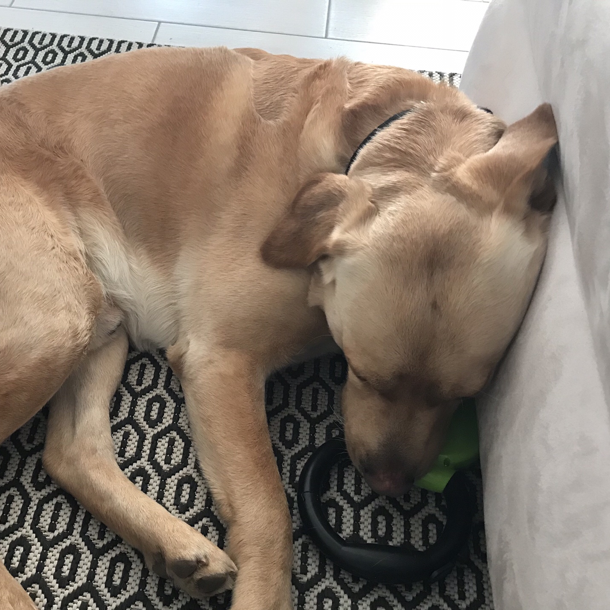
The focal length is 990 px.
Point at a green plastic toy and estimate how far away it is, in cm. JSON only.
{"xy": [455, 448], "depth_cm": 84.6}
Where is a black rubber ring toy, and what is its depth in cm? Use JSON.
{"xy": [381, 553], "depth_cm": 79.6}
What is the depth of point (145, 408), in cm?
92.7
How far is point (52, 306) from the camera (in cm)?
84.0
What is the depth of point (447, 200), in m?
0.750
